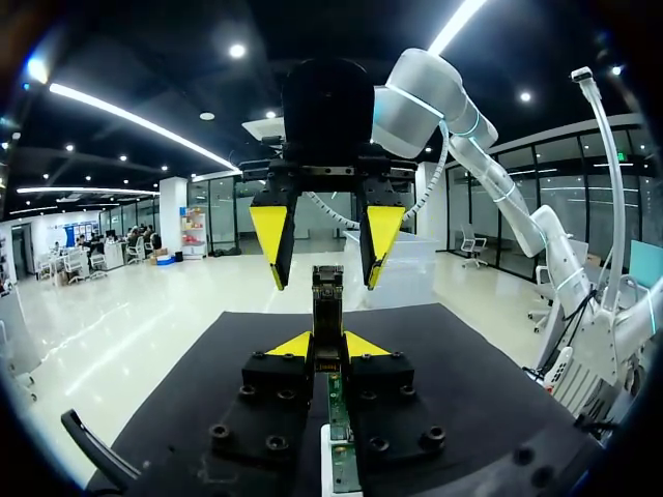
Distance of the spot at 225,182 from the lens? Use a full sentence.
Answer: In this image, the depth of the spot at 225,182 is roughly 5.29m.
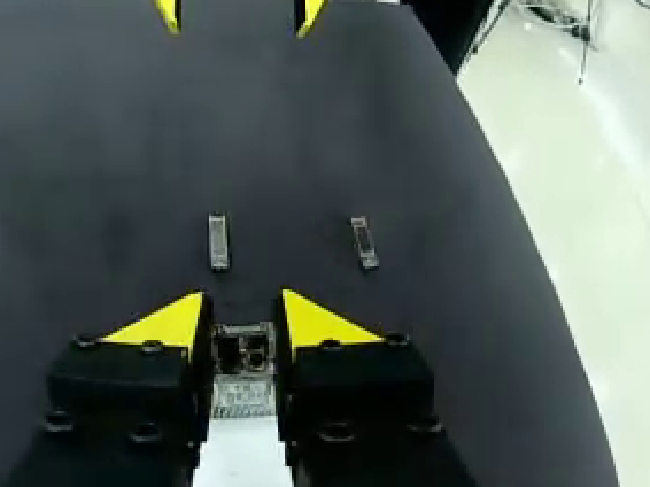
Distance of the spot at 366,253 from the lens? Use a full sentence.
Answer: In this image, the depth of the spot at 366,253 is roughly 0.44m.
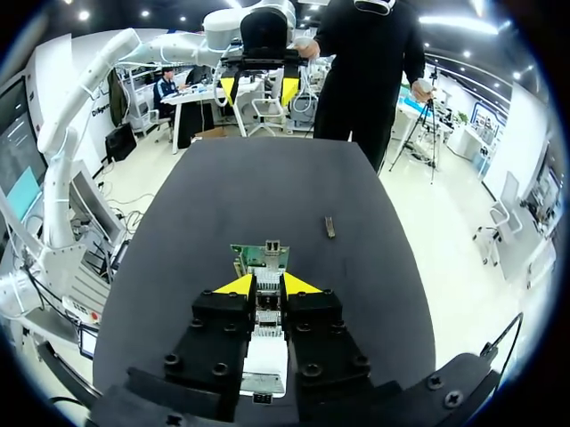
Distance of the spot at 375,283 from the lens? Use a full sentence.
Answer: In this image, the depth of the spot at 375,283 is roughly 0.30m.
